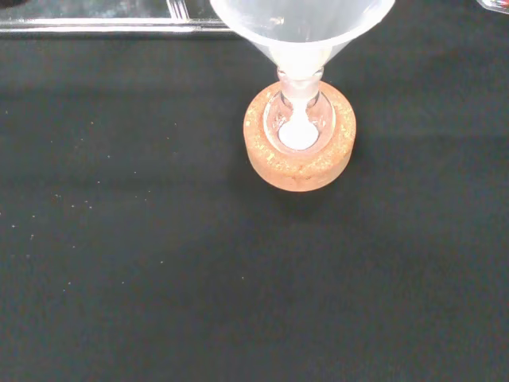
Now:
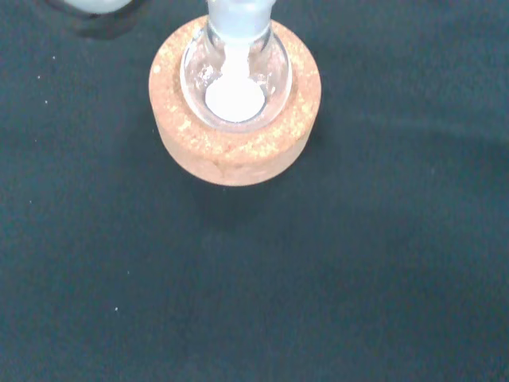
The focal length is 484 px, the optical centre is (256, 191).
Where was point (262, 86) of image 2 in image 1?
[315, 124]
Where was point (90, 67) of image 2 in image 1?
[199, 126]
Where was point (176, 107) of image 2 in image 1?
[263, 146]
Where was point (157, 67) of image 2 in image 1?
[247, 122]
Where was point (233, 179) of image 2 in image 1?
[305, 187]
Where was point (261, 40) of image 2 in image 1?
[314, 98]
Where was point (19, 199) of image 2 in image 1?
[171, 217]
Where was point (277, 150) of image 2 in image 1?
[331, 164]
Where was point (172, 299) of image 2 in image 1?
[276, 268]
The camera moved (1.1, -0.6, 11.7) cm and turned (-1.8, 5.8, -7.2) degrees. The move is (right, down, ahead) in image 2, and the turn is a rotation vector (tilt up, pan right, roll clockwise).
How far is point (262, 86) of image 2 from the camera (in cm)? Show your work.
Match in image 1: (315, 124)
Lens distortion: small
With the camera's turn undone = (315, 124) rotated by (1.8, -5.8, 7.2) degrees = (275, 114)
Disparity in y = 114 - 86 = 28 px
Pixels from centre = 114 - 191 = -77 px
Depth = (focal length · move down - pixels from centre · move ahead) / disparity = (484 · (-0.6) - (-77) · 11.7) / 28 = (-290.4 - (-900.9)) / 28 = 610.5 / 28 = 21.8 cm
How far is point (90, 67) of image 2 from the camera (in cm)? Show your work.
Match in image 1: (199, 126)
Lens distortion: small
With the camera's turn undone = (199, 126) rotated by (1.8, -5.8, 7.2) degrees = (158, 99)
Disparity in x = 158 - 90 = 68 px
Pixels from centre = 158 - 256 = -98 px
Depth = (focal length · move right - pixels from centre · move ahead) / disparity = (484 · 1.1 - (-98) · 11.7) / 68 = (532.4 - (-1146.6)) / 68 = 1679 / 68 = 24.7 cm
